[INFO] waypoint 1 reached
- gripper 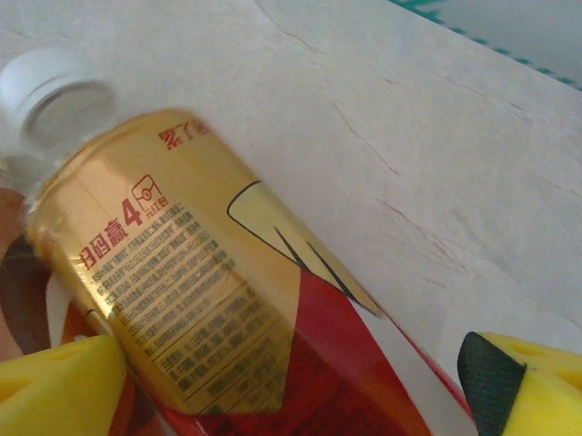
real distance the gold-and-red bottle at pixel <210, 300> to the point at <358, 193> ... 9.3 cm
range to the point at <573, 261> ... 16.2 cm
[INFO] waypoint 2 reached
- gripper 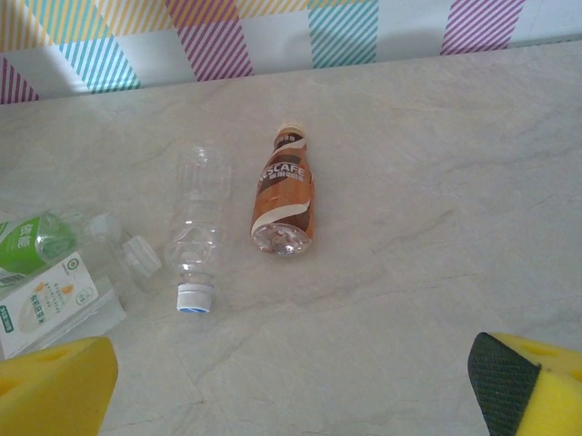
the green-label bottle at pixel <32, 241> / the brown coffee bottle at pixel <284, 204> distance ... 25.3 cm
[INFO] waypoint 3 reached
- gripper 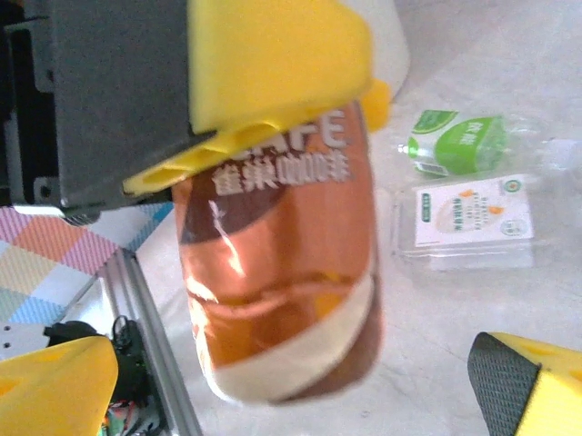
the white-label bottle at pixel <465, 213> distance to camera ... 30.2 cm
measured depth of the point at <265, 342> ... 8.5 cm
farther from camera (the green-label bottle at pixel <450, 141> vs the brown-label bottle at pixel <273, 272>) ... the green-label bottle
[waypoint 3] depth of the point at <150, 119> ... 6.5 cm
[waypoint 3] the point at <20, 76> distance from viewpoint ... 8.2 cm
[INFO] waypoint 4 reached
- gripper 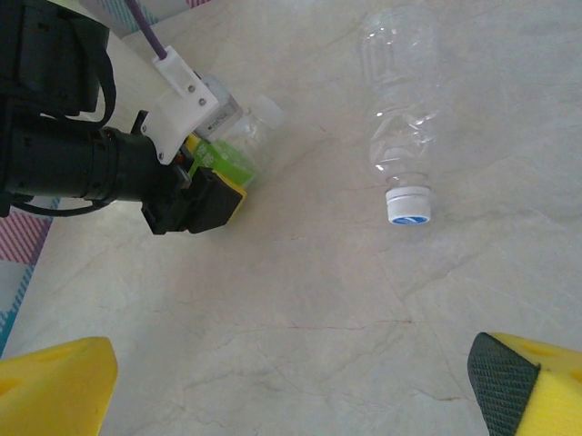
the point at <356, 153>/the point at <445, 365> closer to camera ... the point at <445, 365>
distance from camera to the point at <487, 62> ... 28.8 cm
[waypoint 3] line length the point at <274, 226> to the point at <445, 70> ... 48.1 cm
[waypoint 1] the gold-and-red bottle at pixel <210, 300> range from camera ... 8.4 cm
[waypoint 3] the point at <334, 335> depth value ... 8.7 cm
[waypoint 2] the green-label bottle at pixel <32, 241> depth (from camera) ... 34.9 cm
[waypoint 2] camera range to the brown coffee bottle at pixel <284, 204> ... 31.9 cm
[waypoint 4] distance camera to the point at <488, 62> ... 28.8 cm
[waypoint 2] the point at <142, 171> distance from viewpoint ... 45.2 cm
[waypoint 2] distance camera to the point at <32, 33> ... 47.7 cm
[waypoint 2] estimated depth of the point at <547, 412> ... 6.7 cm
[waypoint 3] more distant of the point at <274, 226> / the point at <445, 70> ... the point at <445, 70>
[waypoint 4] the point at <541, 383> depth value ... 6.9 cm
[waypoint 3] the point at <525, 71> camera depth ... 39.7 cm
